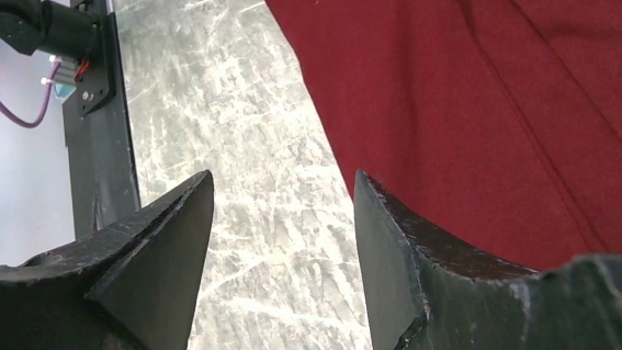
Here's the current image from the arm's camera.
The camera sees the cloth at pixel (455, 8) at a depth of 10.6 in.
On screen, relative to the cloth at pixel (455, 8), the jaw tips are lower.
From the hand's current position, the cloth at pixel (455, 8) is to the right.
